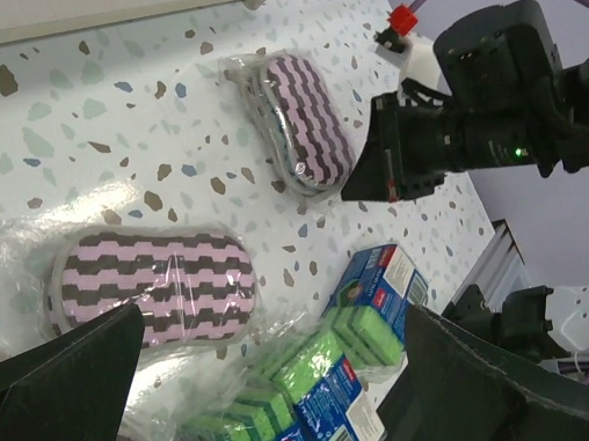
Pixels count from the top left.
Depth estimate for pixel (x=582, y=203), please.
It's roughly 751 millimeters from the lens.
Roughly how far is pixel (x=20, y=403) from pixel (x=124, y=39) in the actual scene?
approx 400 millimeters
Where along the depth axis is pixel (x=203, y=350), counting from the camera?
The depth is 388 millimeters.
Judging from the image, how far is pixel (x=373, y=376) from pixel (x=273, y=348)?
182 millimeters or so.
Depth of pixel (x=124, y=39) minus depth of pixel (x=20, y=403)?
About 332 millimeters.
